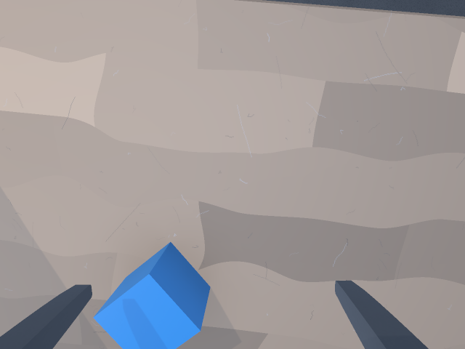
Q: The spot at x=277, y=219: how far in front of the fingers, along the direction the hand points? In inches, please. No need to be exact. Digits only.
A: 2
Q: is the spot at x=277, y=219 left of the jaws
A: No
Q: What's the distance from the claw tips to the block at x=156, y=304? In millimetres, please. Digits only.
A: 40
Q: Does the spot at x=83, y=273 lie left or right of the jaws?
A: left
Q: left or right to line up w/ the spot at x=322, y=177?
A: right
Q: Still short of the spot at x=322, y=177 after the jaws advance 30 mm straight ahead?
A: Yes
